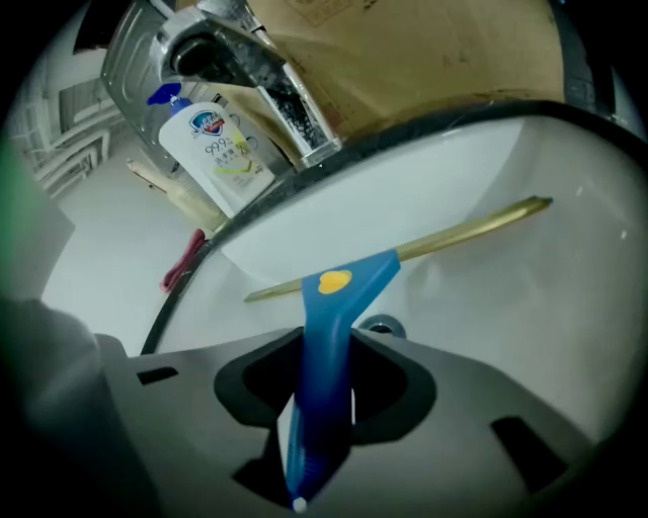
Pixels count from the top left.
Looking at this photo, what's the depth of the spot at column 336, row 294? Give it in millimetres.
It's roughly 111mm from the lens.

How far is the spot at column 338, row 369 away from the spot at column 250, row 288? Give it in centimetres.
Somewhere around 19cm.

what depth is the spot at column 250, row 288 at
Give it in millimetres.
The depth is 225mm.

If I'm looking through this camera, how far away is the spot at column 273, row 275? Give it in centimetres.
20cm.

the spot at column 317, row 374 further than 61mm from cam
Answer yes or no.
yes

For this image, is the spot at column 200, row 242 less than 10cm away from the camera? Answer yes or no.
no

